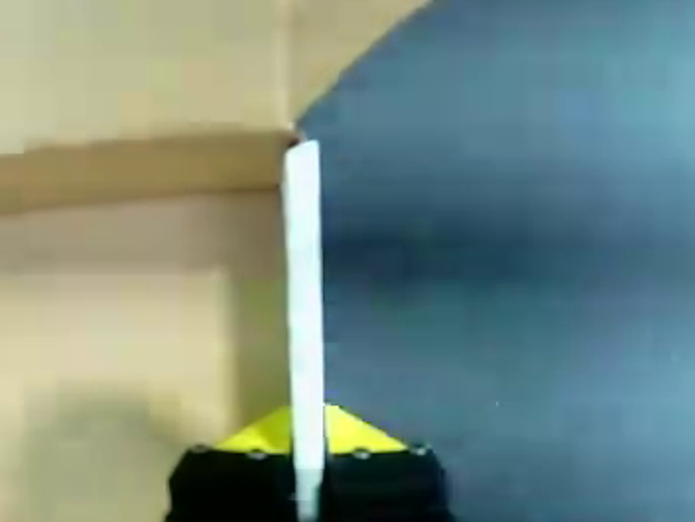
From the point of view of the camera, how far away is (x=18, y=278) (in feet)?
0.306

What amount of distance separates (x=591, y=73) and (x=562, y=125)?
2.8 cm

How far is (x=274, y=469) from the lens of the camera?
7.1 cm

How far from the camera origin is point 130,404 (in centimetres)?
10.0

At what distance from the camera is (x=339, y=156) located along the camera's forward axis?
106 mm

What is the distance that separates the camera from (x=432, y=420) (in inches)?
4.48

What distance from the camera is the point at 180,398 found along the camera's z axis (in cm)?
10.1

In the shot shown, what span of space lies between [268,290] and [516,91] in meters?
0.094

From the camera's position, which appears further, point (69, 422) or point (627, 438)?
point (627, 438)

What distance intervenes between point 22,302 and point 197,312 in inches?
2.25

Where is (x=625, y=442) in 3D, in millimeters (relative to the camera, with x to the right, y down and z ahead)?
(114, 73, 127)

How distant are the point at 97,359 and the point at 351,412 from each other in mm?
73

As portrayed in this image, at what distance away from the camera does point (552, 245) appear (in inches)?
4.56

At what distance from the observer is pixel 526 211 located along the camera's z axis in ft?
0.374

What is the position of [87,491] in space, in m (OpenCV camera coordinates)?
(-0.082, 0.077, 0.099)

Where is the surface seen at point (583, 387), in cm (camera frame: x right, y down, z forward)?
(8.2, 4.3, 12.1)

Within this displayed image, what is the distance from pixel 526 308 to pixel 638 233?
0.056m

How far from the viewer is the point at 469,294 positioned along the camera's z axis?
11.3 cm

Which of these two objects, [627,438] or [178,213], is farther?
[627,438]

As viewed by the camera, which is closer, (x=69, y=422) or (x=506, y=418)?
(x=69, y=422)

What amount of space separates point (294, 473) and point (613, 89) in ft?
0.505
